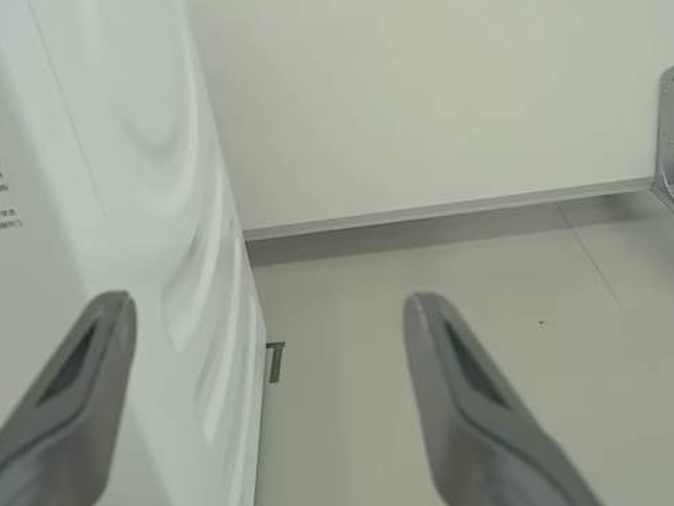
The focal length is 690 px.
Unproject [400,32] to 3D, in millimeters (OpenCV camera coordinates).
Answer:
(74, -276, 904)

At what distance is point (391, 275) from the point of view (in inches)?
40.95

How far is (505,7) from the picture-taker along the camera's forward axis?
90.0cm

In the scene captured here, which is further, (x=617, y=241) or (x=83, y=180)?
(x=617, y=241)

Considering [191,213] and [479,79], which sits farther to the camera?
[479,79]

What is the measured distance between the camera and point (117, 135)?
0.425 meters

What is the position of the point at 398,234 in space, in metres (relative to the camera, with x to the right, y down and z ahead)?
(0.094, -0.030, 1.143)

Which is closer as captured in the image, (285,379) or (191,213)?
(191,213)

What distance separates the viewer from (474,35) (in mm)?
913

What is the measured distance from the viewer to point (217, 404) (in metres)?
0.579

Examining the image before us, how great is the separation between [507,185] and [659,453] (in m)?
0.436

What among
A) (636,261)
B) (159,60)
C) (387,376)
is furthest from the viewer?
(636,261)

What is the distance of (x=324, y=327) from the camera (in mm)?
947

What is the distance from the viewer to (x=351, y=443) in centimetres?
75.1

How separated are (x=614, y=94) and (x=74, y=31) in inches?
30.38

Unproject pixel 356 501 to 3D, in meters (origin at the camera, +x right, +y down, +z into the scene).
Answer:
(0.018, 0.249, 0.683)

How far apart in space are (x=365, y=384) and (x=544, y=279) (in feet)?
0.998

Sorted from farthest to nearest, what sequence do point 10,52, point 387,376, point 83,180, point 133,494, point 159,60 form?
1. point 387,376
2. point 159,60
3. point 133,494
4. point 83,180
5. point 10,52

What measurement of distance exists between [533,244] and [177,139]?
63.8 centimetres

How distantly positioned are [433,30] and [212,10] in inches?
10.96

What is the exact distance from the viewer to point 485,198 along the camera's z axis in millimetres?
1019

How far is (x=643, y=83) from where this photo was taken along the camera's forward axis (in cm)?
95.8

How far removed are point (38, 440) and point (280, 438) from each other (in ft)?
2.369
